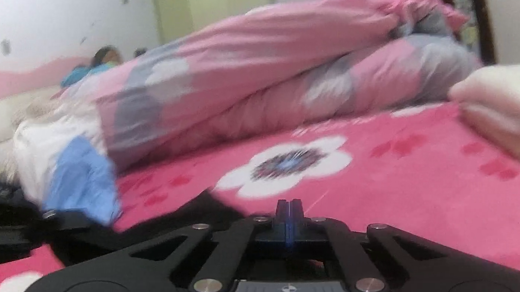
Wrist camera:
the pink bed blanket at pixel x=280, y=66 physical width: 310 millimetres
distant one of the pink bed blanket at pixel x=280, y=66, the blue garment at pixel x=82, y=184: The pink bed blanket
